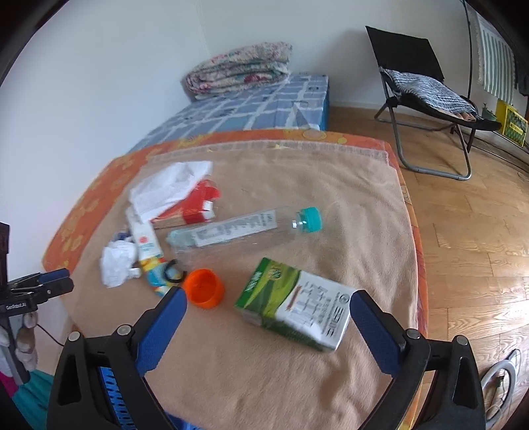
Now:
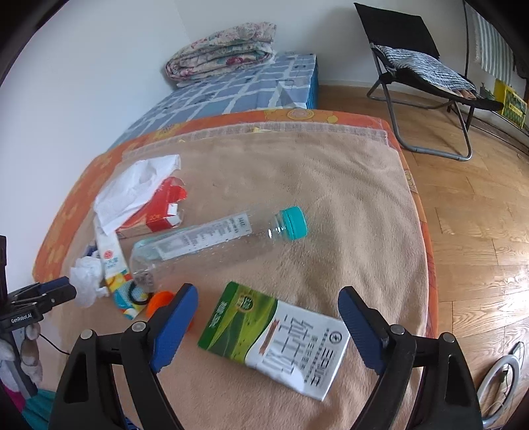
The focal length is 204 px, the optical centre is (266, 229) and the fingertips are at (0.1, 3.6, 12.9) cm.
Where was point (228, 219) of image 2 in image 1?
[259, 214]
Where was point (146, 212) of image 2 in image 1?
[183, 207]
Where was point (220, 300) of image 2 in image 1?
[255, 271]
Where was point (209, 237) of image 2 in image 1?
[241, 229]
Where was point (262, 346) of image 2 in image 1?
[288, 305]
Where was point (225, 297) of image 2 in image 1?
[260, 268]
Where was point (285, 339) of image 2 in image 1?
[306, 300]
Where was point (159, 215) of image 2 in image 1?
[196, 209]
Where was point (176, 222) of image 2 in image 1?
[210, 216]
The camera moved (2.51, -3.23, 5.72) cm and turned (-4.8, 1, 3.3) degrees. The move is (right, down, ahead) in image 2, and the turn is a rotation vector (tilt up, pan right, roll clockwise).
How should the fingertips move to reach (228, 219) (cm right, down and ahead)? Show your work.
In image 1: (259, 214)
Lens distortion: small
With the camera's turn undone = (259, 214) rotated by (4.8, -1, -3.3) degrees = (254, 197)
Parallax in x = 254 - 228 = 26 px
Pixels from centre = 254 - 266 = -12 px
Depth = (focal length × move right - pixels from centre × move ahead) / parallax = (204 × 2.51 - (-12) × 5.72) / 26 = (512.04 - (-68.64)) / 26 = 580.68 / 26 = 22.3 cm
Right of the camera = (x - centre x) × depth / focal length = (228 - 266) × 22.3 / 204 = -4.2 cm
Down from the camera = (y - centre y) × depth / focal length = (219 - 229) × 22.3 / 204 = -1.1 cm
Offset = (right, down, depth) - fingertips = (-4.2, -1.1, 22.3) - (0.1, 3.6, 12.9) = (-4.3, -4.7, 9.4) cm
If I closed now, would that point be between the fingertips? no
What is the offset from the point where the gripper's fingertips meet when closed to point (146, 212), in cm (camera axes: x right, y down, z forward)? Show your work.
In image 1: (183, 207)
Lens distortion: too large to triangulate
Depth ≈ 26.3 cm
Right of the camera ≈ -17.6 cm
Down from the camera ≈ -2.5 cm
Offset = (right, down, depth) - fingertips = (-17.6, -2.5, 26.3) - (0.1, 3.6, 12.9) = (-17.7, -6.1, 13.4) cm
If I closed now, would that point be between the fingertips? no
